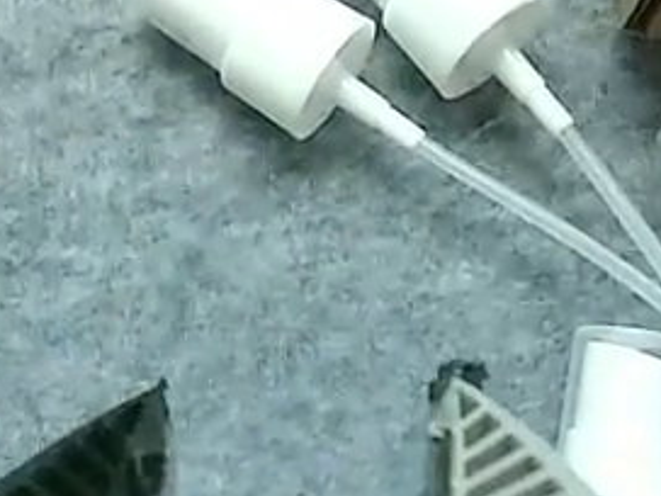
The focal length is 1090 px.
Operator: Estimate the distance from the camera to the spot at pixel (292, 263).
Robot: 7.6 in
Operator: What is the depth value of the spot at pixel (309, 280)?
Robot: 7.5 in
Operator: Which is the more faraway one, the spot at pixel (572, 494) or the spot at pixel (356, 324)?
Robot: the spot at pixel (356, 324)
Operator: Measure how far the spot at pixel (645, 229) and the spot at pixel (309, 280) are from each other.
Robot: 2.2 in
Operator: The spot at pixel (645, 229) is how far from the camera?
Robot: 7.5 in
